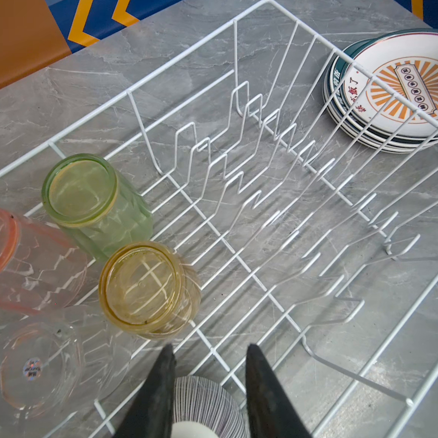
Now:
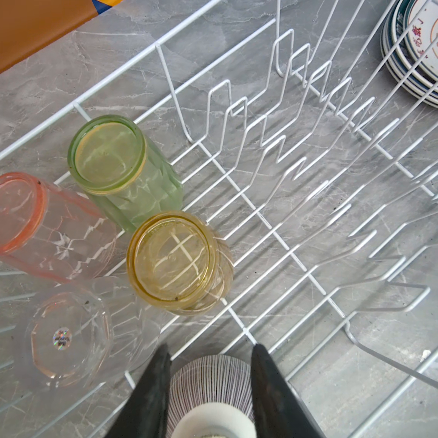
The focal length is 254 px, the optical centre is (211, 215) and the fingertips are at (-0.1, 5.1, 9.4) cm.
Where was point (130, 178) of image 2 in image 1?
[103, 211]
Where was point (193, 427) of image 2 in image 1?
out of view
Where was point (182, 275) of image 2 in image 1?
[152, 300]
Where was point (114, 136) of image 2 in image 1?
[87, 171]
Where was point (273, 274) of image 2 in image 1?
[238, 295]
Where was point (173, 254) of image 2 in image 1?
[143, 281]
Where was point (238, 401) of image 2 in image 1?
[205, 418]
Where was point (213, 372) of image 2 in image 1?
[182, 393]
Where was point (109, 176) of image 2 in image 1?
[82, 209]
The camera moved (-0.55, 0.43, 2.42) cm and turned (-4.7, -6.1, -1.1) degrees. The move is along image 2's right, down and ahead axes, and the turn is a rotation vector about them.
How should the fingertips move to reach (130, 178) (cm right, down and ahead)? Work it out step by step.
Same point in image 1: (103, 211)
Lens distortion: small, but non-square pixels can throw off triangulation
Depth ≈ 18.9 cm
Right of the camera ≈ -6.0 cm
Down from the camera ≈ -2.5 cm
Offset = (right, down, depth) - fingertips = (-6.0, -2.5, 18.9) - (-0.1, 5.1, 9.4) = (-5.9, -7.6, 9.5) cm
Between the fingers? no
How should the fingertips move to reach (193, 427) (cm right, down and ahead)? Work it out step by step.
Same point in image 1: out of view, so can't triangulate
Depth ≈ 17.9 cm
Right of the camera ≈ -1.3 cm
Down from the camera ≈ 14.0 cm
Offset = (right, down, depth) - fingertips = (-1.3, 14.0, 17.9) - (-0.1, 5.1, 9.4) = (-1.2, 8.9, 8.5) cm
Between the fingers? no
